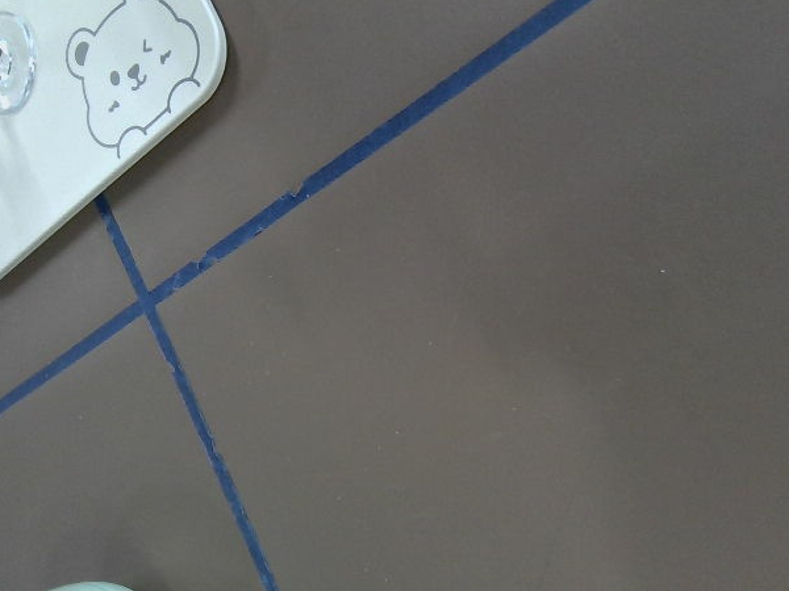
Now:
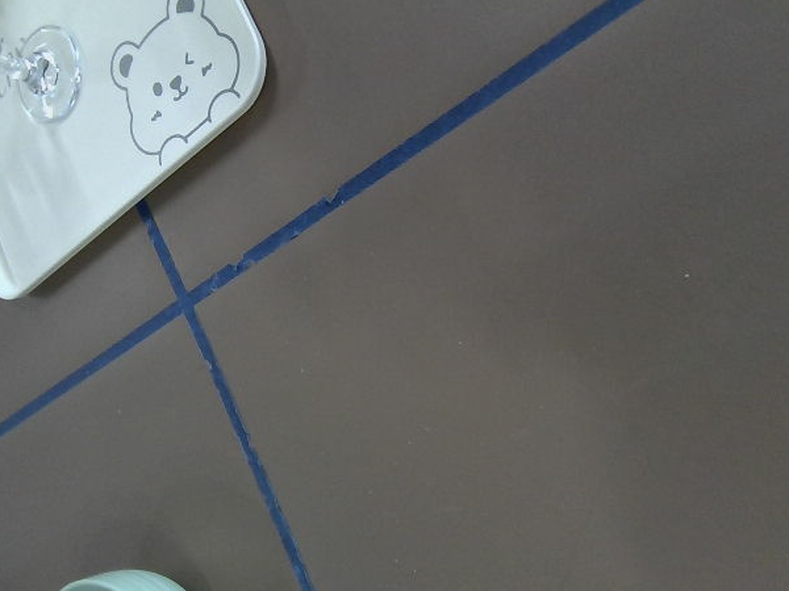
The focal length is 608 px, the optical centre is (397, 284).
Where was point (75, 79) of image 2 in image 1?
[29, 68]
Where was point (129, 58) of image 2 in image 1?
[85, 46]
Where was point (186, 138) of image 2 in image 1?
[144, 129]
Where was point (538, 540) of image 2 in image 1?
[512, 547]
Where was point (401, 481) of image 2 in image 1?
[371, 487]
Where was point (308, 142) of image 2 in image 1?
[271, 133]
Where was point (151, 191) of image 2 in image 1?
[110, 185]
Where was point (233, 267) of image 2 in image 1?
[195, 265]
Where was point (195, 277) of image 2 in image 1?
[156, 276]
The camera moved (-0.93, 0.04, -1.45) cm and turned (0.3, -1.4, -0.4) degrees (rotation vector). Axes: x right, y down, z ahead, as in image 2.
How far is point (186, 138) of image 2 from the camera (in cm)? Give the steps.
Same point in image 1: (144, 129)
Lens distortion: small
With the camera's turn undone = (144, 129) rotated by (-0.3, 1.4, 0.4) degrees = (163, 132)
Disparity in x = 163 - 186 = -23 px
Pixels from centre = 163 - 397 = -234 px
Depth = (focal length * move right - pixels from centre * move ahead) / disparity = (608 * (-0.93) - (-234) * (-1.45)) / (-23) = (-565.44 - 339.3) / (-23) = -904.74 / (-23) = 39.3 cm
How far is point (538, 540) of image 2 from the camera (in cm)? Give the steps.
Same point in image 1: (512, 547)
Lens distortion: small
With the camera's turn undone = (512, 547) rotated by (-0.3, 1.4, 0.4) degrees = (526, 553)
Disparity in y = 553 - 540 = 13 px
Pixels from centre = 553 - 284 = 269 px
Depth = (focal length * move down - pixels from centre * move ahead) / disparity = (608 * 0.04 - 269 * (-1.45)) / 13 = (24.32 - (-390.05)) / 13 = 414.37 / 13 = 31.9 cm
